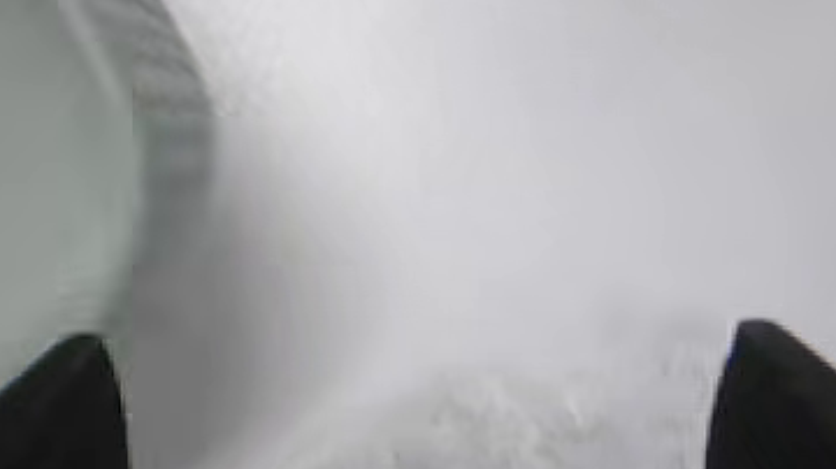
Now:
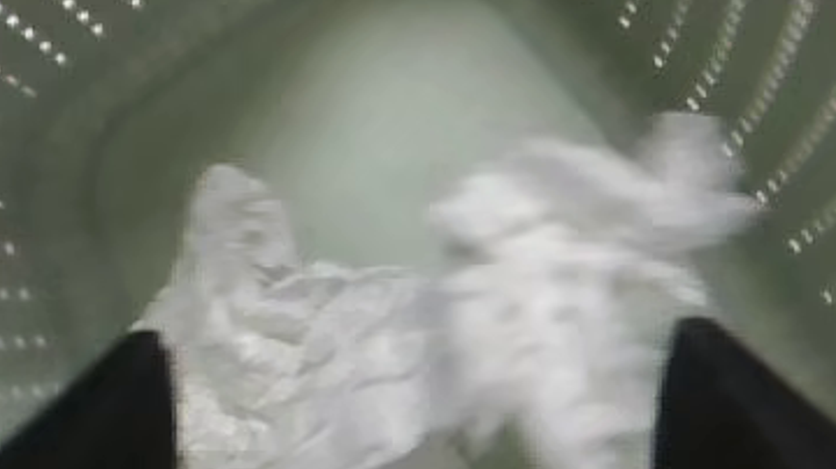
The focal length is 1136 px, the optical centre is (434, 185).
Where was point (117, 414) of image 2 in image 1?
on the gripper
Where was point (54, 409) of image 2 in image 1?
on the gripper
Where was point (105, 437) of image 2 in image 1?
on the gripper
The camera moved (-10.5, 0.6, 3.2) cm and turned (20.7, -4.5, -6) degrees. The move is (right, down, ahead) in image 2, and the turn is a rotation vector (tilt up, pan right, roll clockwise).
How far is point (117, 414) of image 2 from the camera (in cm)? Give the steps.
Same point in image 1: it moves with the camera, so can't triangulate
Depth ≈ 10.1 cm
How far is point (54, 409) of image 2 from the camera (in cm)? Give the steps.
Same point in image 1: it moves with the camera, so can't triangulate
Depth ≈ 10.0 cm
